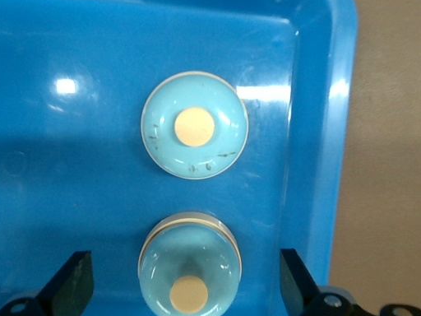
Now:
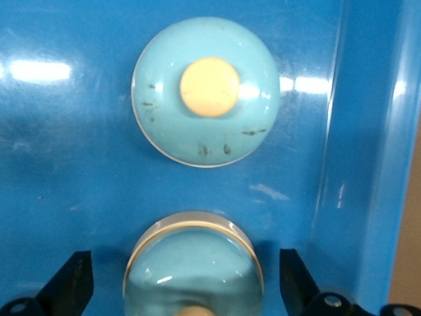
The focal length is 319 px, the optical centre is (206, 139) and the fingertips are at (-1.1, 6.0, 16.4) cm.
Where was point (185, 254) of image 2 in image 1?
[182, 241]
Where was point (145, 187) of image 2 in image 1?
[153, 194]
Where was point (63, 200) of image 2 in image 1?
[92, 206]
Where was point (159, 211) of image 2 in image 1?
[164, 212]
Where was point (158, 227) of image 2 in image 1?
[162, 223]
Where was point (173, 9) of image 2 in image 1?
[172, 64]
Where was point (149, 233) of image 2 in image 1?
[156, 228]
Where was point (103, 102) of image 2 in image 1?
[120, 133]
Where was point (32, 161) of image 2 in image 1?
[68, 178]
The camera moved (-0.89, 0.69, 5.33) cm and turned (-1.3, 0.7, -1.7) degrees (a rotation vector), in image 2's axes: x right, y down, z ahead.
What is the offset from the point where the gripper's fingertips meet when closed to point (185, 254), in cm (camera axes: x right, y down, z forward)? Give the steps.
Same point in image 1: (182, 241)
Lens distortion: small
Without the rotation = (182, 241) rotated by (1.3, -0.7, 1.7) degrees = (175, 232)
Parallax in y = 232 - 254 = -22 px
Pixels from centre = 232 - 139 = 93 px
Depth = (focal length · move down - pixels from centre · move ahead) / parallax = (319 · 0.69 - 93 · 5.33) / (-22) = (220.11 - 495.69) / (-22) = -275.58 / (-22) = 12.5 cm
Right of the camera = (x - centre x) · depth / focal length = (185 - 206) · 12.5 / 319 = -0.8 cm
Down from the camera = (y - centre y) · depth / focal length = (254 - 139) · 12.5 / 319 = 4.5 cm
From the fingertips = (right, down, depth) - fingertips = (-0.8, 4.5, 12.5) - (-1.1, 6.0, 16.4) = (0.3, -1.5, -3.9) cm
Between the fingers? no
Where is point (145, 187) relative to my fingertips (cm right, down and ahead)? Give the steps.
Same point in image 1: (153, 194)
Lens distortion: small
Without the rotation = (153, 194) rotated by (1.3, -0.7, 1.7) degrees = (148, 185)
Parallax in x = 148 - 145 = 3 px, too small to triangulate
Depth by eye ≈ 15.2 cm
Right of the camera = (x - centre x) · depth / focal length = (145 - 206) · 15.2 / 319 = -2.9 cm
Down from the camera = (y - centre y) · depth / focal length = (187 - 139) · 15.2 / 319 = 2.3 cm
From the fingertips = (right, down, depth) - fingertips = (-2.9, 2.3, 15.2) - (-1.1, 6.0, 16.4) = (-1.8, -3.7, -1.2) cm
Between the fingers? no
